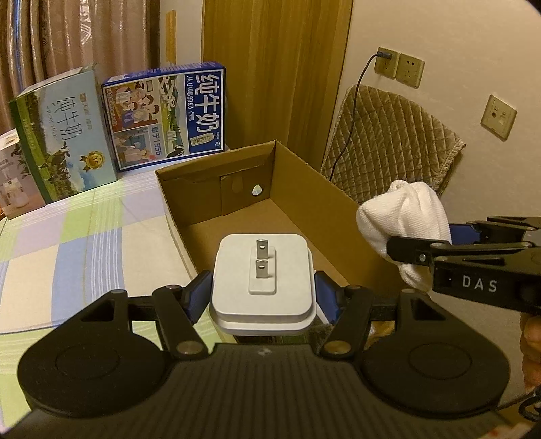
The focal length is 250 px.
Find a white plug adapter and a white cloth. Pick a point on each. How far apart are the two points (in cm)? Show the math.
White plug adapter: at (263, 285), depth ≈ 12.5 cm
White cloth: at (410, 211), depth ≈ 16.2 cm
Offset across the image ≈ 11.3 cm
Depth offset = 16.2 − 12.5 = 3.7 cm
Straight-line distance = √(offset across the image² + depth offset²) = √(11.3² + 3.7²) = 11.9 cm
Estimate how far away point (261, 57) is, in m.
0.606
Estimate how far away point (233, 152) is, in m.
0.387
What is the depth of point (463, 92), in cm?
43.6
